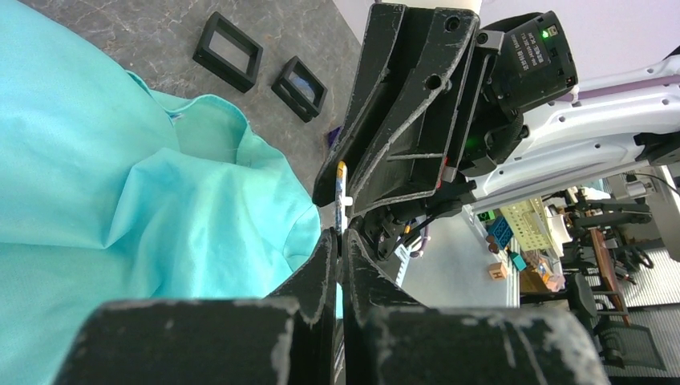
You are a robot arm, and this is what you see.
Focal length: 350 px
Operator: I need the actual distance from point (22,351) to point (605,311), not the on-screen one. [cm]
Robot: 407 cm
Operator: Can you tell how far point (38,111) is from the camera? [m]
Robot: 0.25 m
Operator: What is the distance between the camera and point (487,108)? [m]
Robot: 0.30 m
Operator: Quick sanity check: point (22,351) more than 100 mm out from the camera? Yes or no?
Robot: Yes
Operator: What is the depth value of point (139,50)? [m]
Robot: 0.33 m
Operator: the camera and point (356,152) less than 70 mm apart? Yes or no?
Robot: No
